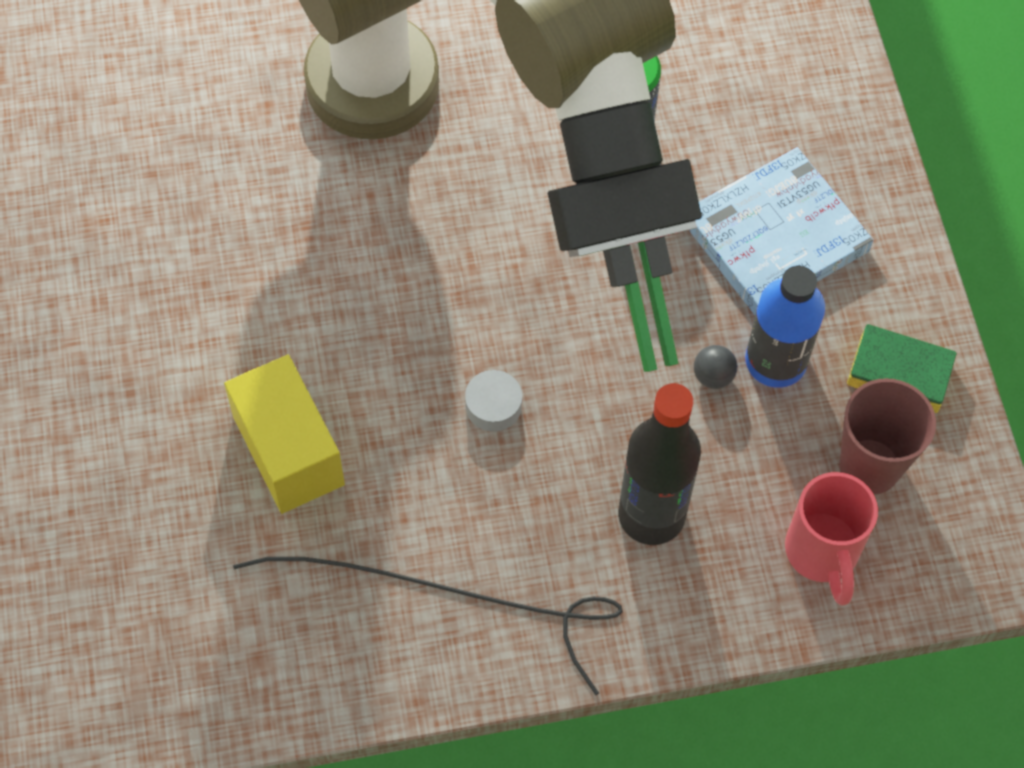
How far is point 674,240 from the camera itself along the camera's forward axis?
6.086 feet

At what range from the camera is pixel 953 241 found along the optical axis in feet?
8.738

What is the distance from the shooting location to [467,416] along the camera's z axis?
1.773 m

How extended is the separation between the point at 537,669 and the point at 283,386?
0.326 metres

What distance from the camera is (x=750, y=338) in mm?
1765

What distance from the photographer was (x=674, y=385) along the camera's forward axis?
1.532m

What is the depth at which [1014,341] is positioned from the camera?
8.523ft

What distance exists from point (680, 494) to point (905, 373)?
0.905 ft

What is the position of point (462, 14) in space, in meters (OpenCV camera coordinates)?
(-0.049, -0.368, 1.966)

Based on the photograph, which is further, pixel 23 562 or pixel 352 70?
pixel 352 70

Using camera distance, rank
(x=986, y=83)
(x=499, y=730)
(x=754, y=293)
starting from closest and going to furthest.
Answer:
(x=499, y=730)
(x=754, y=293)
(x=986, y=83)

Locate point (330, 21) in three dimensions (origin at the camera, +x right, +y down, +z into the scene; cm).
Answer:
(-16.0, -31.9, 173.6)

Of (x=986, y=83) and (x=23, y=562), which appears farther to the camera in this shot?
(x=986, y=83)

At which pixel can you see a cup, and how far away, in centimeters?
(885, 432), 174.6 centimeters

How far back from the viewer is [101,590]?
5.567ft

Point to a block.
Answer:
[285,433]

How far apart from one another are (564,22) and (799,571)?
52.5cm

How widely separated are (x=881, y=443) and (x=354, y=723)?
1.733ft

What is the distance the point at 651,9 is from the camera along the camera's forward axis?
1531 millimetres
